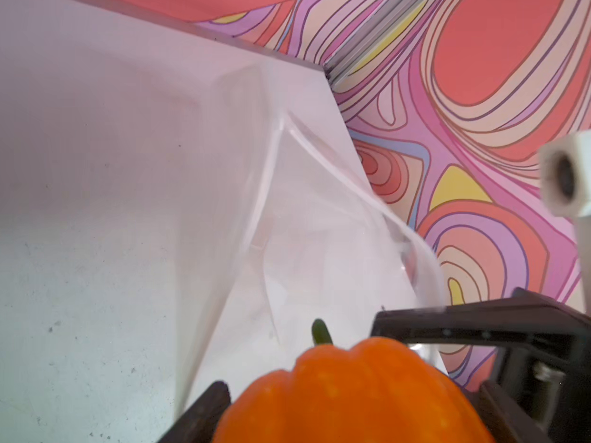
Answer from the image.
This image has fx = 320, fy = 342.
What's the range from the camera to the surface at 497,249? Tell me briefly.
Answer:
It's about 50.6 cm away.
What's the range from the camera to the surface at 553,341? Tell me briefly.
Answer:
It's about 10.6 cm away.
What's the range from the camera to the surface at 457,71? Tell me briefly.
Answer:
It's about 51.7 cm away.
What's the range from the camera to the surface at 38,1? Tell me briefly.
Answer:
It's about 36.0 cm away.
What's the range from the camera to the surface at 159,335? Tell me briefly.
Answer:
It's about 30.7 cm away.
